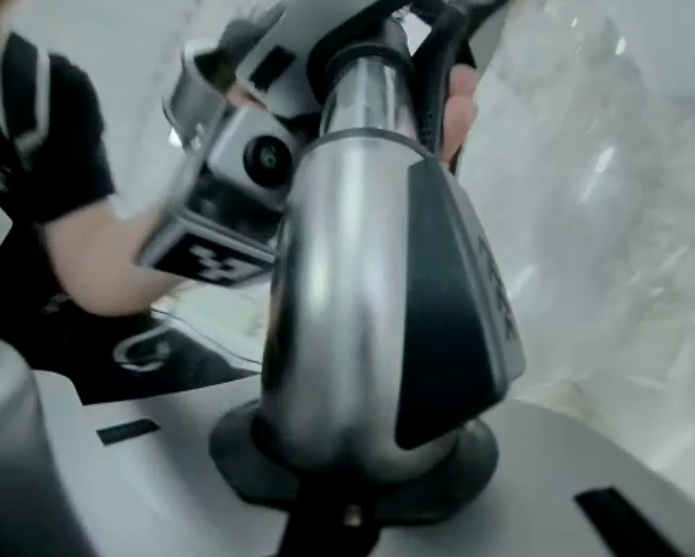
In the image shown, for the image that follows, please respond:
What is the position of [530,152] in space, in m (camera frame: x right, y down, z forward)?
(0.676, -0.453, 0.554)

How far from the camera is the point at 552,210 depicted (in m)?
0.42

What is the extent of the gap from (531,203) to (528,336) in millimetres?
409

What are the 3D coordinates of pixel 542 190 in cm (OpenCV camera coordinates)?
(59.3, -25.4, 47.1)

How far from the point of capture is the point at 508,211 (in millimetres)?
583

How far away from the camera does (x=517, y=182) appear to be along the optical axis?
0.58 m

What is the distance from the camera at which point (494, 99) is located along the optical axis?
2.964ft

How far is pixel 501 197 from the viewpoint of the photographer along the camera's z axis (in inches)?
25.14

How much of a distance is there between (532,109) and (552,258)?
77.0 centimetres

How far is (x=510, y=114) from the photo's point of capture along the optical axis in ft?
2.38

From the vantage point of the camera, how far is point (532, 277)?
433 millimetres

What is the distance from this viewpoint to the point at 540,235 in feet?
1.46

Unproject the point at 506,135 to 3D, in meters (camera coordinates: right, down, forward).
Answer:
(0.737, -0.653, 0.716)

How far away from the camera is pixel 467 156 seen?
0.98 m
